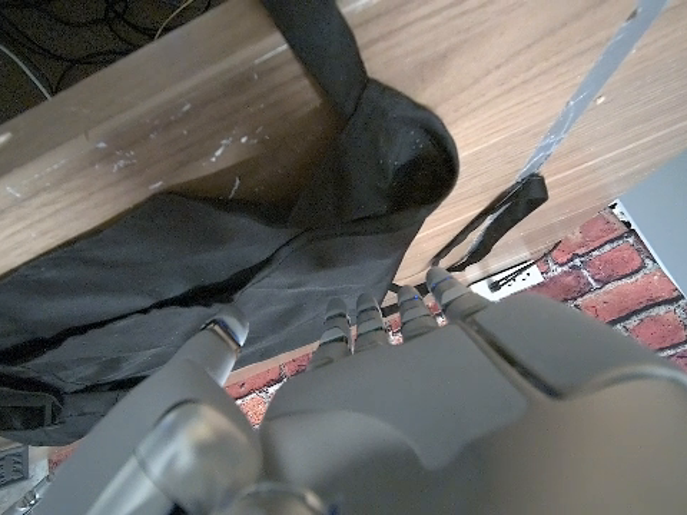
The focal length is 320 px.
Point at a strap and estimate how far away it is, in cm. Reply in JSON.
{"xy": [308, 20], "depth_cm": 9.5}
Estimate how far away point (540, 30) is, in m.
0.128
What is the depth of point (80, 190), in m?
0.121
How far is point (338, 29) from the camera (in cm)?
9.9
